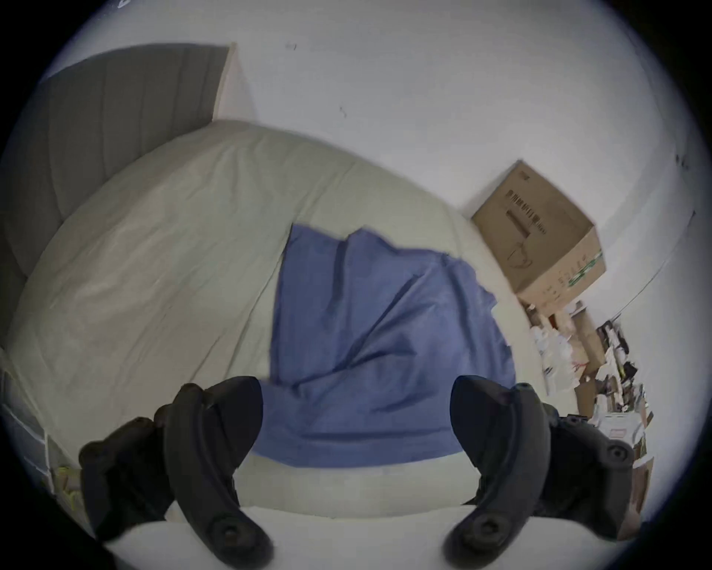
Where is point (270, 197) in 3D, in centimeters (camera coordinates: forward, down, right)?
(41.0, -19.2, -18.6)

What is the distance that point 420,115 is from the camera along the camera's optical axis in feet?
2.351

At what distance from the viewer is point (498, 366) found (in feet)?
1.320

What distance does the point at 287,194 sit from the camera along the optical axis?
44.2 cm

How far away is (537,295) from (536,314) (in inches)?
4.20

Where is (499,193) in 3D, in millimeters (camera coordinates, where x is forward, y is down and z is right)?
(954, -533, 822)

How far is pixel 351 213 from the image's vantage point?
1.647ft

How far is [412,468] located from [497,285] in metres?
0.733

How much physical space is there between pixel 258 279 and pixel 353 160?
723 mm

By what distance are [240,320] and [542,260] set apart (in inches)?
41.40

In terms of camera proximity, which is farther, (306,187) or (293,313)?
(306,187)

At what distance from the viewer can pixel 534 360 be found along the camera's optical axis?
54.0 cm

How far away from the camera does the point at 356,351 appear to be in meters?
0.292

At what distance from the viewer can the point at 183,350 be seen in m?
0.186

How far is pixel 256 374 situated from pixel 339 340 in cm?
12.1

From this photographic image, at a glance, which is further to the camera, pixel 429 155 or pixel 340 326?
pixel 429 155

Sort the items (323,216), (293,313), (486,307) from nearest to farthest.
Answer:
(293,313) → (323,216) → (486,307)

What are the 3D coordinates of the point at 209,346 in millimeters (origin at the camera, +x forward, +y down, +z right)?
(206, 71, -175)

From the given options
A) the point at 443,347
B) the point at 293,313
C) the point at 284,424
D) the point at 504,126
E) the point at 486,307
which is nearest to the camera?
the point at 284,424

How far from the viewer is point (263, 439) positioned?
0.576 feet

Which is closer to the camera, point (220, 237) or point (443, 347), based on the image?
point (220, 237)

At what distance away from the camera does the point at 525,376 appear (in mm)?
459

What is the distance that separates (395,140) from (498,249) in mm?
740
